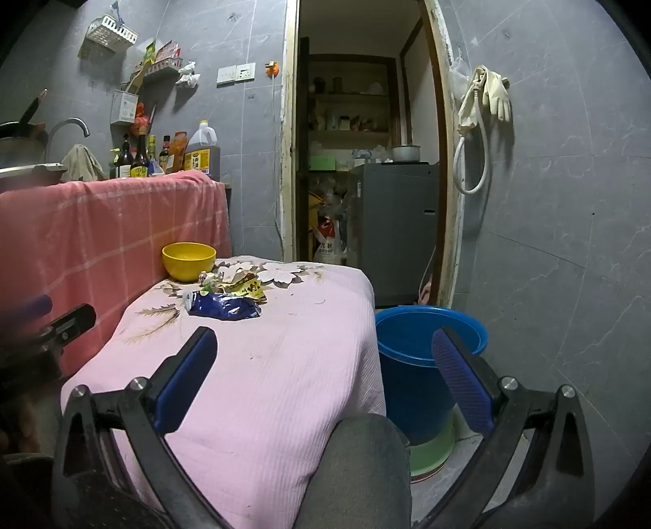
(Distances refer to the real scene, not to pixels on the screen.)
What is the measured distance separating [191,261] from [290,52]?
96.2 cm

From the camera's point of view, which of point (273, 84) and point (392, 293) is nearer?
point (273, 84)

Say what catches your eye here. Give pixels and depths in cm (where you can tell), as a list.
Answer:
- doorway (366, 163)
- green basin (431, 456): 45.1 cm
- dark blue snack bag (226, 306): 37.4 cm
- yellow bowl (188, 261): 49.7 cm
- blue bucket (423, 358)
- yellow wrapper (246, 290): 44.1 cm

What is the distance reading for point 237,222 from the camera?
98.6cm

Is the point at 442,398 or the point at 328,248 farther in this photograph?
the point at 328,248

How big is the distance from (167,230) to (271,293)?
0.32m

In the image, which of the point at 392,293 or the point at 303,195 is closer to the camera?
the point at 392,293

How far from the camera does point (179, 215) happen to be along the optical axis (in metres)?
0.58

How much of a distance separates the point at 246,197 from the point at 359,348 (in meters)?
0.82

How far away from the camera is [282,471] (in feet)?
0.53

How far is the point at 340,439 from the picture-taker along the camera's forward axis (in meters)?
0.21

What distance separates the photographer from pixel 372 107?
200.5cm

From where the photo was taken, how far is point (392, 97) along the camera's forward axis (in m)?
1.90

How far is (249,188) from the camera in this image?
0.95 meters

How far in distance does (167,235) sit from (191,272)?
13.1 cm

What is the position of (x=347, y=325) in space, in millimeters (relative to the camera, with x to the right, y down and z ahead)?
(40, 101, 366)

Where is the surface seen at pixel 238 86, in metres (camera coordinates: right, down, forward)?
(-0.349, -0.731, 0.836)

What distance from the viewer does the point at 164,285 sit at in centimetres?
48.6
